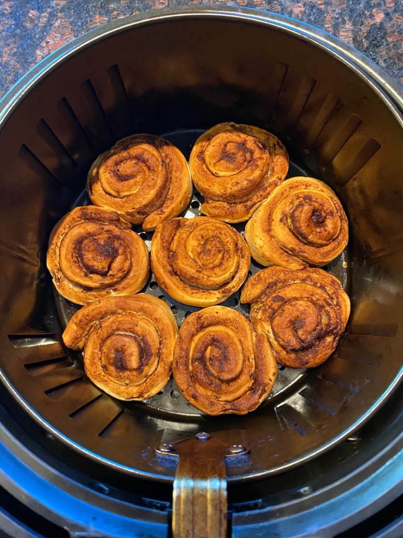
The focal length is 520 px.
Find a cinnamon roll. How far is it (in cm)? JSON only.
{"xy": [125, 344], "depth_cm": 29.7}
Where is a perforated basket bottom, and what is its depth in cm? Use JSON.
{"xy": [180, 310], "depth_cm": 33.9}
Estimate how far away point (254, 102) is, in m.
0.324
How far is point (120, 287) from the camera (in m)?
0.314
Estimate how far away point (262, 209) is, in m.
0.318
